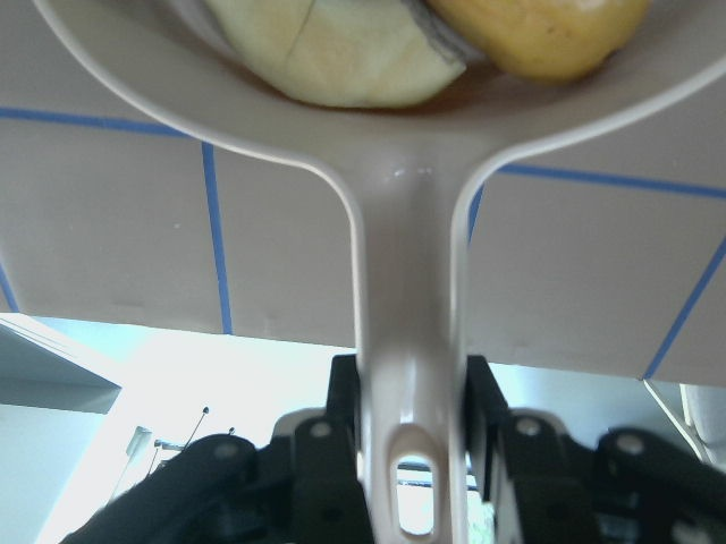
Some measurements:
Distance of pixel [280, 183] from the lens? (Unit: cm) 47.7 cm
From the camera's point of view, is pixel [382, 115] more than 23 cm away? No
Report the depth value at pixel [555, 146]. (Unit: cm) 14.1 cm
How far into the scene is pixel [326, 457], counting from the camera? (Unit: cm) 10.2 cm
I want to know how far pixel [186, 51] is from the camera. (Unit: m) 0.177 m
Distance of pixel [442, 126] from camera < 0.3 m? Yes
